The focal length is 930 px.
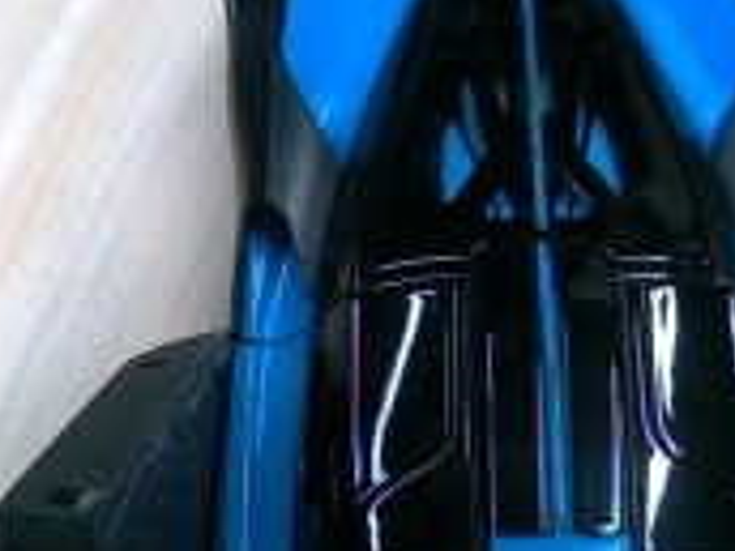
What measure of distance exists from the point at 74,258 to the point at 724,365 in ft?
0.287

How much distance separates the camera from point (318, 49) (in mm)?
91

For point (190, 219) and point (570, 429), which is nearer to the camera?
point (570, 429)

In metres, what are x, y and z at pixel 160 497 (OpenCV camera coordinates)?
(-0.016, 0.017, 0.072)

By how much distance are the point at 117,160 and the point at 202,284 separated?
23 millimetres

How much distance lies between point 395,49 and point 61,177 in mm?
63

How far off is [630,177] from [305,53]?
3.3cm

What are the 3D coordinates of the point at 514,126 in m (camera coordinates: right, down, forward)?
(0.014, -0.014, 0.086)

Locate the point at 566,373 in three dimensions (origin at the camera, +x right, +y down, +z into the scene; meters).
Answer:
(0.017, 0.008, 0.076)

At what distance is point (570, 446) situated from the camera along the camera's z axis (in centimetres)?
7.4

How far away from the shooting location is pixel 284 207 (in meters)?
0.088

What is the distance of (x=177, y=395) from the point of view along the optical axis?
8.0 cm

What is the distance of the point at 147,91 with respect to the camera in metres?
0.137

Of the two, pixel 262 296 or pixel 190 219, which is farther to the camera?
pixel 190 219

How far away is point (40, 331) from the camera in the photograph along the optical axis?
0.126 metres

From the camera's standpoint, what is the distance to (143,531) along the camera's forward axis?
7.0cm

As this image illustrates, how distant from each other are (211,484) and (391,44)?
1.74 inches

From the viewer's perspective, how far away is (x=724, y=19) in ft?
0.288

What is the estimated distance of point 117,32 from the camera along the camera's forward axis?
14.1 centimetres

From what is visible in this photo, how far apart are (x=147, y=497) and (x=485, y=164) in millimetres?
41
